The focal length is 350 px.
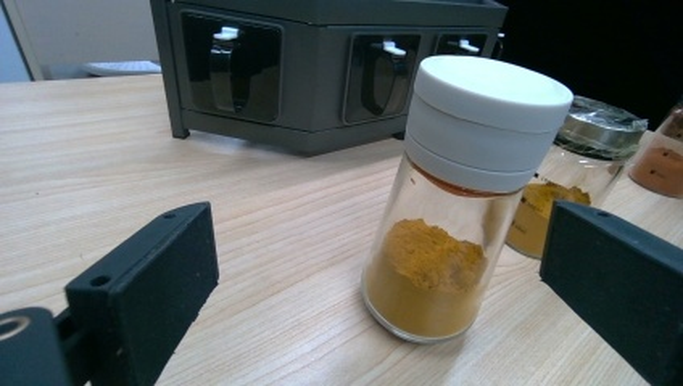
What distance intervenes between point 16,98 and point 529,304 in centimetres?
55.6

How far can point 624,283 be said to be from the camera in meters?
0.074

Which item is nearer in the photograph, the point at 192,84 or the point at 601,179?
the point at 601,179

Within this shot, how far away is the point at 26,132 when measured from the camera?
0.339 metres

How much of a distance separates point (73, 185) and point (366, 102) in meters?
0.270

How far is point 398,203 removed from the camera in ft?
0.596

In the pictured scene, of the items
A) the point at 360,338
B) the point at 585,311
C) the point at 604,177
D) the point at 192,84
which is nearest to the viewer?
the point at 585,311

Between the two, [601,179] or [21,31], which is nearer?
[601,179]

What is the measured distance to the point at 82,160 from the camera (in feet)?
1.020

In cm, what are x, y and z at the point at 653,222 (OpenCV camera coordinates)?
(32.6, 3.0, 36.3)

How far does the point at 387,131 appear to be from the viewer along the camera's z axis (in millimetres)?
408

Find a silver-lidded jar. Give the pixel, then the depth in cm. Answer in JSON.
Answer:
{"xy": [577, 161], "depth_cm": 24.4}

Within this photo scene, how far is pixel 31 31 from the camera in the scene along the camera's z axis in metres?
1.233

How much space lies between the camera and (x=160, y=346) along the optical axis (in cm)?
7.1

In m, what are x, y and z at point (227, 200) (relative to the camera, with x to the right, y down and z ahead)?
(-0.095, 0.005, 0.292)

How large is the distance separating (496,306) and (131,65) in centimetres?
169.1

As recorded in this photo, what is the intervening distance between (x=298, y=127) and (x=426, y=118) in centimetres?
21.4

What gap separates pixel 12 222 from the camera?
0.785 ft

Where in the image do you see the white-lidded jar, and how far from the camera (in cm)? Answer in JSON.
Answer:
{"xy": [450, 200], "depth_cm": 16.0}
